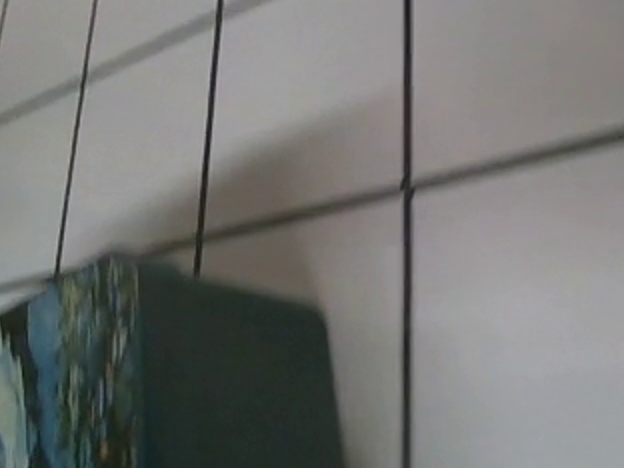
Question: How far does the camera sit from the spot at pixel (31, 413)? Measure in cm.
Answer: 22.3

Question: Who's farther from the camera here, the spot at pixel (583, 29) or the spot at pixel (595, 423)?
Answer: spot at pixel (583, 29)

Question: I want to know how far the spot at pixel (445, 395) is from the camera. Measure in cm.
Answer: 22.3

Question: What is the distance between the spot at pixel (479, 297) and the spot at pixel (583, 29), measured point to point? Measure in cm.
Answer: 8.3

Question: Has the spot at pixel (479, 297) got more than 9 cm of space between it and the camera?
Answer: Yes

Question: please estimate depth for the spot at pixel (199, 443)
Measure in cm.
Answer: 20.1

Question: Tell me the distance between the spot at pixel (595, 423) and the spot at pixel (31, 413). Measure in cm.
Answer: 14.8

